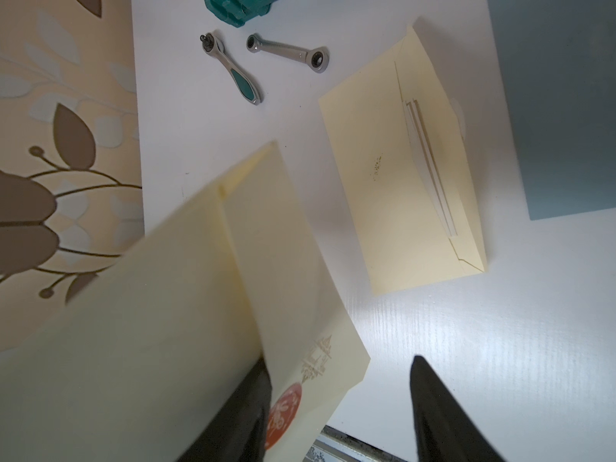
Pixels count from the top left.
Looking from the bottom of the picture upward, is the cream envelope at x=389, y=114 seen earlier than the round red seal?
No
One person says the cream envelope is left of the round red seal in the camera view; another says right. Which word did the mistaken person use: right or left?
Left
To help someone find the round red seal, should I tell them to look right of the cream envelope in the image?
No
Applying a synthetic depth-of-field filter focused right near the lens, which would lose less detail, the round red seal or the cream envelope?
The round red seal
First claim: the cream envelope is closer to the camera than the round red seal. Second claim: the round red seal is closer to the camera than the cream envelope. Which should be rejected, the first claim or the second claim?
The first claim
